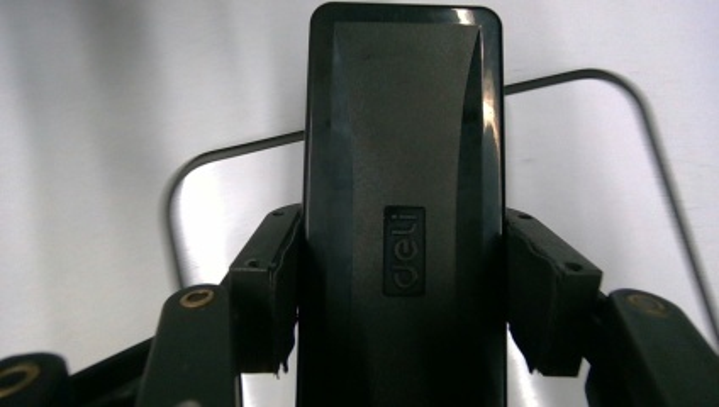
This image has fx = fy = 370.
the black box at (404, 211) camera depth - 79 mm
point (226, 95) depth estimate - 123 mm
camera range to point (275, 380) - 100 mm
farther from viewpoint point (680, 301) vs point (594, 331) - point (680, 301)
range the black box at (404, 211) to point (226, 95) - 79 mm
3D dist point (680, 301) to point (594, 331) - 89 mm
